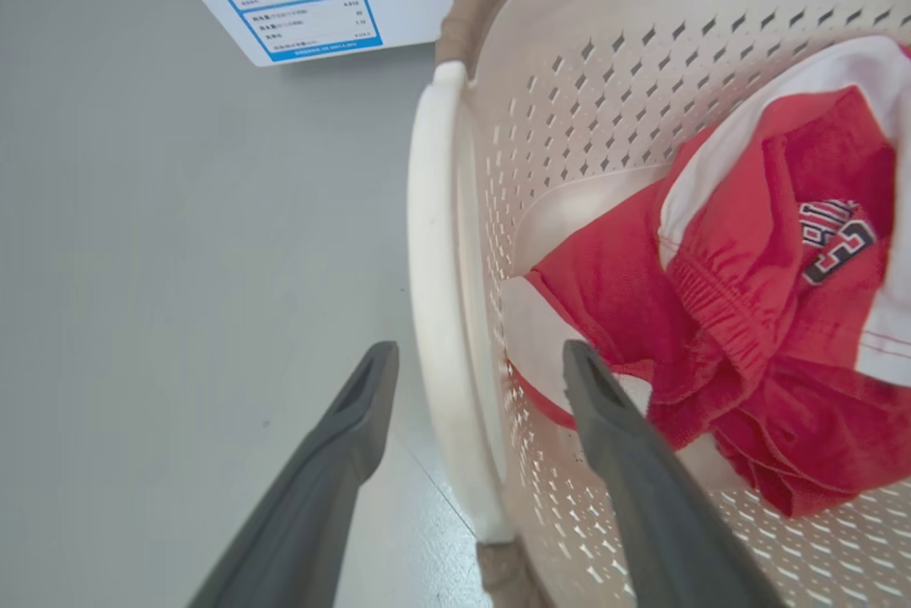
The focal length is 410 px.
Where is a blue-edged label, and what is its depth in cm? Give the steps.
Pixel: (304, 28)
Edge pixels: (251, 31), (377, 31)
Size in the image = 377 - 251 = 126 px
Physical size ≈ 6.8 cm
Distance from the camera = focal length · physical size / size in the image = 410 · 6.8 / 126 = 22.1 cm
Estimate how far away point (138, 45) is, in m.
0.301
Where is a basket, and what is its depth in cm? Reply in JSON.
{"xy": [580, 83], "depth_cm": 17.2}
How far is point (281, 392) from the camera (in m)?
0.254
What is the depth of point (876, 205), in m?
0.171
